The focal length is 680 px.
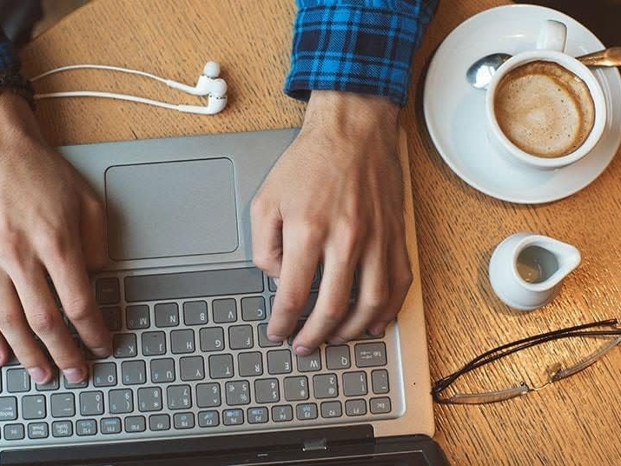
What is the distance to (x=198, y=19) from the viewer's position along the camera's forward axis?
2.04ft

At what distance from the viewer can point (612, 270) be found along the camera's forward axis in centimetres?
61

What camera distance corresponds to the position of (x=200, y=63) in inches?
24.4

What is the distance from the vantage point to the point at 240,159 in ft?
1.94

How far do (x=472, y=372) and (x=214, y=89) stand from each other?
337mm

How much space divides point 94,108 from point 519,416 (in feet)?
1.52

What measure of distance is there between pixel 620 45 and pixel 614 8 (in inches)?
2.6

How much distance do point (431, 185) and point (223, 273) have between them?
201 mm

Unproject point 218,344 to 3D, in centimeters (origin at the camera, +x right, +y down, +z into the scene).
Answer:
(-8, 9, 57)

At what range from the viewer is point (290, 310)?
0.54m

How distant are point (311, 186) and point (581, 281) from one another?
0.84ft

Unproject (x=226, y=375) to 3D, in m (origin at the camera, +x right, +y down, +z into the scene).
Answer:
(-0.07, 0.12, 0.57)

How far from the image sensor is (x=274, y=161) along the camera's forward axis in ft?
1.95

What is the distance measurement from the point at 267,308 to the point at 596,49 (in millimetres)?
367

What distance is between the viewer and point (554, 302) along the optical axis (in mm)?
603

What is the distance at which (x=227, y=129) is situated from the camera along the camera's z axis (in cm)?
62

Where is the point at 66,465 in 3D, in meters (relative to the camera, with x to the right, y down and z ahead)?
(-0.19, 0.19, 0.53)

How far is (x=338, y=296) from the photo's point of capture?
55 cm
